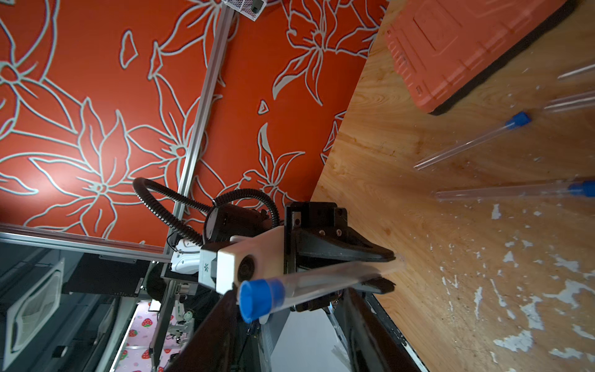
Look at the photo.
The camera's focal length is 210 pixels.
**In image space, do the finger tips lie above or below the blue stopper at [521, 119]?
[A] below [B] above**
[A] below

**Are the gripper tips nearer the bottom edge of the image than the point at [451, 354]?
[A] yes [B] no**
[B] no

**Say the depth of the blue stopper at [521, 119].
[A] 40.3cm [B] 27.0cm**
[B] 27.0cm

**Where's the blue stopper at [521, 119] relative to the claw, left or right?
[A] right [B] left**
[A] right

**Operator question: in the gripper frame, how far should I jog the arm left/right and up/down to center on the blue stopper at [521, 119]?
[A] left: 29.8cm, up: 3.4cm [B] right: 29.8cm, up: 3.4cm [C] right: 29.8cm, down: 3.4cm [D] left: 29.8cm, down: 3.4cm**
[B] right: 29.8cm, up: 3.4cm

